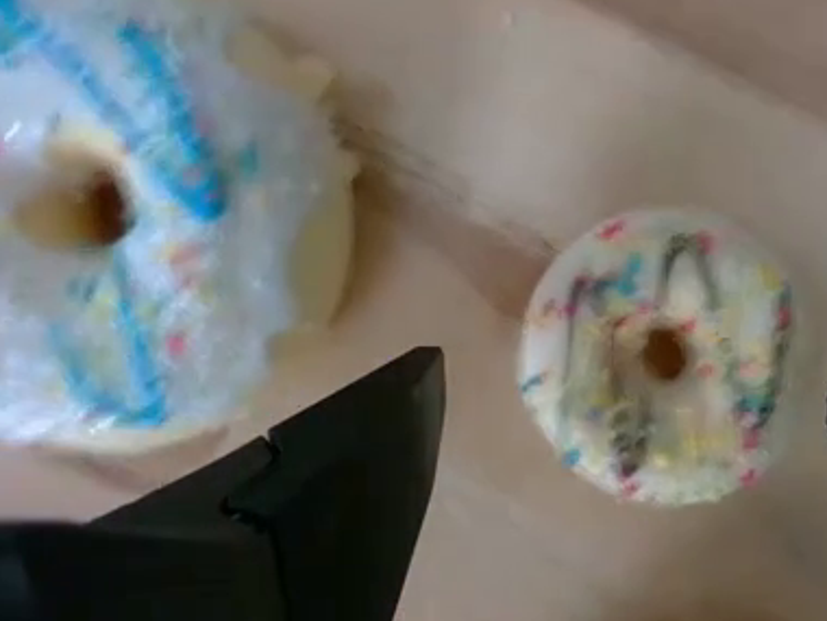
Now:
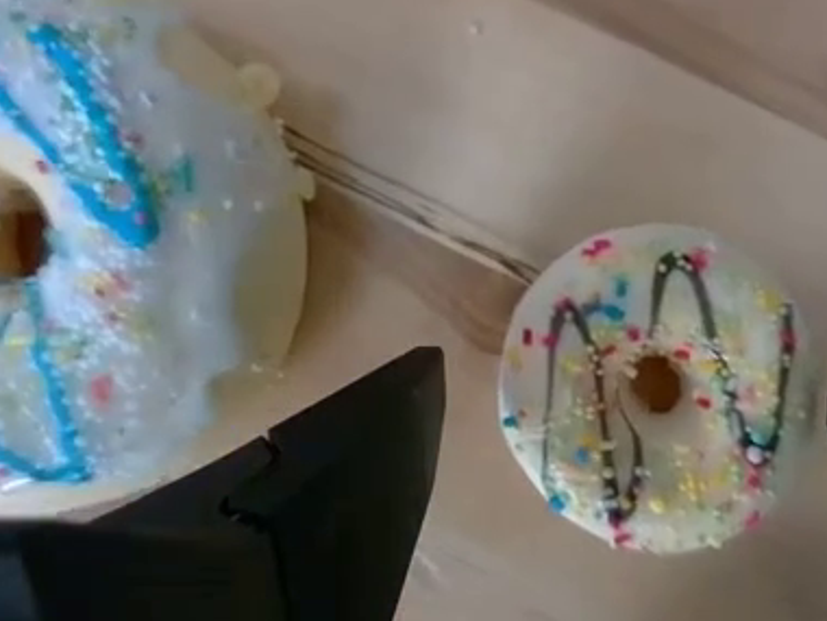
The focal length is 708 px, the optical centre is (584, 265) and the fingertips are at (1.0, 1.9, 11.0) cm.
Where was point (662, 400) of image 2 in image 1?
[668, 367]
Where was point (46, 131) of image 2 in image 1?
[128, 120]
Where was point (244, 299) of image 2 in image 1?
[298, 270]
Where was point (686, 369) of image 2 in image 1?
[691, 340]
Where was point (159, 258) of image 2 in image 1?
[226, 232]
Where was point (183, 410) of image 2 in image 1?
[245, 364]
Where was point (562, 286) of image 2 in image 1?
[580, 263]
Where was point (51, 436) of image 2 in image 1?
[135, 384]
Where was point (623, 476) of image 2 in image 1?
[631, 434]
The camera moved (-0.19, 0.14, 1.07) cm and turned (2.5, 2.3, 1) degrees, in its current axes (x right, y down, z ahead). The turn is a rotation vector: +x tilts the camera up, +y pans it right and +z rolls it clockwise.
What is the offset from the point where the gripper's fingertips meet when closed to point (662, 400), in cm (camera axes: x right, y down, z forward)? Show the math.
In image 1: (668, 367)
Lens distortion: small
With the camera's turn undone = (668, 367) rotated by (-2.5, -2.3, -1) degrees = (642, 397)
Parallax in x = 642 - 662 = -20 px
Pixels from centre = 642 - 584 = 58 px
Depth = (focal length · move right - pixels from centre · move ahead) / parallax = (708 · (-0.19) - 58 · 1.07) / (-20) = (-134.52 - 62.06) / (-20) = -196.58 / (-20) = 9.8 cm
Right of the camera = (x - centre x) · depth / focal length = (662 - 584) · 9.8 / 708 = 1.1 cm
Down from the camera = (y - centre y) · depth / focal length = (400 - 265) · 9.8 / 708 = 1.9 cm
From the fingertips = (right, down, depth) - fingertips = (1.1, 1.9, 9.8) - (1.0, 1.9, 11.0) = (0.1, 0.0, -1.2) cm
Between the fingers? yes
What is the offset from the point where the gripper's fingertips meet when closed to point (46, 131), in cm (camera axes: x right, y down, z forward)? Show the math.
In image 1: (128, 120)
Lens distortion: small
With the camera's turn undone = (128, 120) rotated by (-2.5, -2.3, -1) degrees = (88, 157)
Parallax in x = 88 - 46 = 42 px
Pixels from centre = 88 - 584 = -496 px
Depth = (focal length · move right - pixels from centre · move ahead) / parallax = (708 · (-0.19) - (-496) · 1.07) / 42 = (-134.52 - (-530.72)) / 42 = 396.2 / 42 = 9.4 cm
Right of the camera = (x - centre x) · depth / focal length = (46 - 584) · 9.4 / 708 = -7.1 cm
Down from the camera = (y - centre y) · depth / focal length = (131 - 265) · 9.4 / 708 = -1.8 cm
From the fingertips = (right, down, depth) - fingertips = (-7.1, -1.8, 9.4) - (1.0, 1.9, 11.0) = (-8.1, -3.7, -1.6) cm
Between the fingers? no
